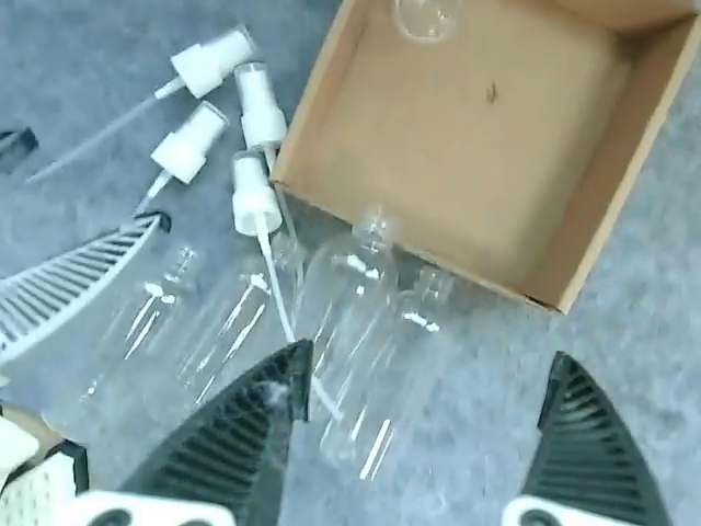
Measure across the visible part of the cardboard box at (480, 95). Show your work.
Physical span ~ 15.3 cm
Opposite edges: (331, 29), (641, 167)
Span in pixels = sqrt((641 - 331)**2 + (167 - 29)**2) = 339 px
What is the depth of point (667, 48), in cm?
23.3
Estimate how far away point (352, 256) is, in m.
0.218
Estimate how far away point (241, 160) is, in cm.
25.0
